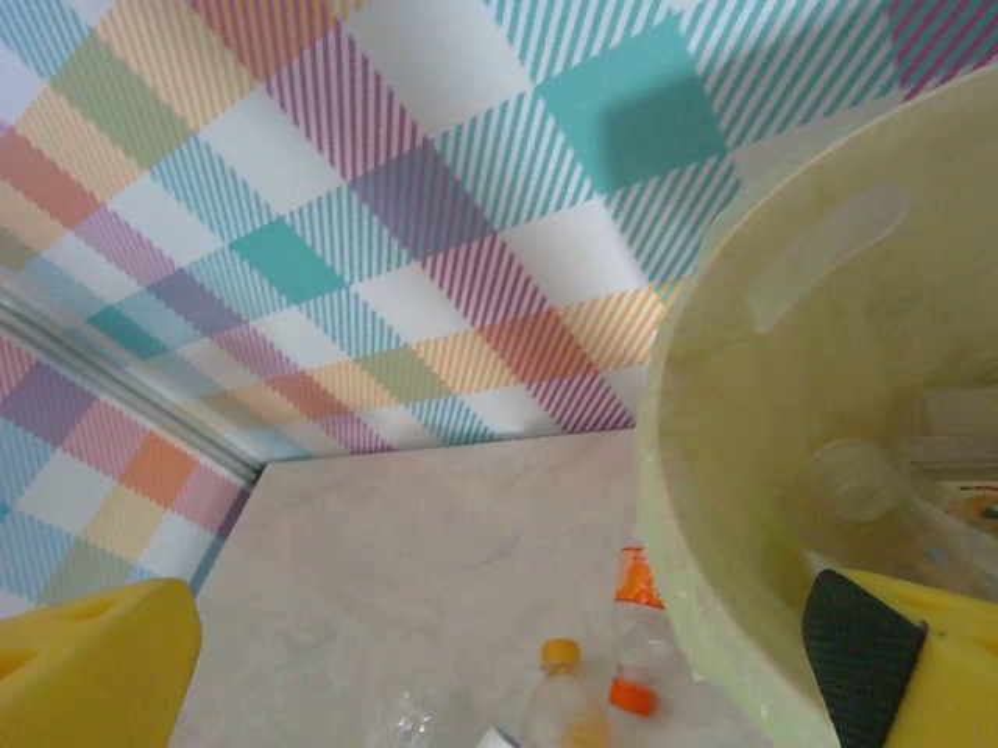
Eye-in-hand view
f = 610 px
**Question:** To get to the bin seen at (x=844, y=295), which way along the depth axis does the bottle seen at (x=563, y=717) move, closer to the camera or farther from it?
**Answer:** closer

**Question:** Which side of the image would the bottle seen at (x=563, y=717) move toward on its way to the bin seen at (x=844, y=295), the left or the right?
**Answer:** right

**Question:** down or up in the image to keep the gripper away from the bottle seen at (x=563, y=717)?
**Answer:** up

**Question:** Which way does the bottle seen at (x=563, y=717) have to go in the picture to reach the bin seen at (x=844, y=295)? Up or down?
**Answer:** up

